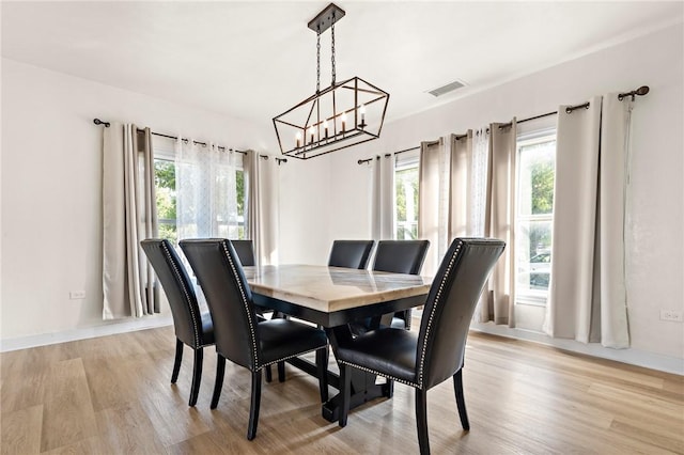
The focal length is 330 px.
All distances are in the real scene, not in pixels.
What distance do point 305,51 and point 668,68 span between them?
2.89 meters

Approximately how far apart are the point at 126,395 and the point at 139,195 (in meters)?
2.26

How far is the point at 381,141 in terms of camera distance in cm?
478

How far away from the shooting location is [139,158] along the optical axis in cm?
371

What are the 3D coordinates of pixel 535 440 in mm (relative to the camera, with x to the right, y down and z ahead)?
(964, 1060, 1632)

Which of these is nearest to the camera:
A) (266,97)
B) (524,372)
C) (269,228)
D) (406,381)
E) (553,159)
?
(406,381)

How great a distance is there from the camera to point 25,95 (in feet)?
10.2

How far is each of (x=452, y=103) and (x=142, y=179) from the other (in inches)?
146

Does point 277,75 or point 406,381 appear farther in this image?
point 277,75

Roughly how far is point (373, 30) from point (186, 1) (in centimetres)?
135

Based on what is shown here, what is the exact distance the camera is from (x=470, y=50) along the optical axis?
9.45ft

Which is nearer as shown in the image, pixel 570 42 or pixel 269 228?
pixel 570 42

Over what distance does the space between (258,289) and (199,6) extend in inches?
79.6

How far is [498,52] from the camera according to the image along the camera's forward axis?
2.92 metres

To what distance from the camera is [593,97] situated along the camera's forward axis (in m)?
2.79

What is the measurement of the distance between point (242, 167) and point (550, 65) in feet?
12.3

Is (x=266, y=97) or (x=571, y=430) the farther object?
(x=266, y=97)

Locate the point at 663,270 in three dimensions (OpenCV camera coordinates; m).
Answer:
(2.49, 0.34, 2.55)

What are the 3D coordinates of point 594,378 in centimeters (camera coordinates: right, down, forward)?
(182, 109, 236)

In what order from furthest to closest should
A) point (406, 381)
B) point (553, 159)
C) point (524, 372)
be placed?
point (553, 159), point (524, 372), point (406, 381)

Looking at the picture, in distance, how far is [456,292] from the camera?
139cm

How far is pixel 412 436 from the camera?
1665 millimetres

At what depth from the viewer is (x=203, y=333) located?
6.62 ft
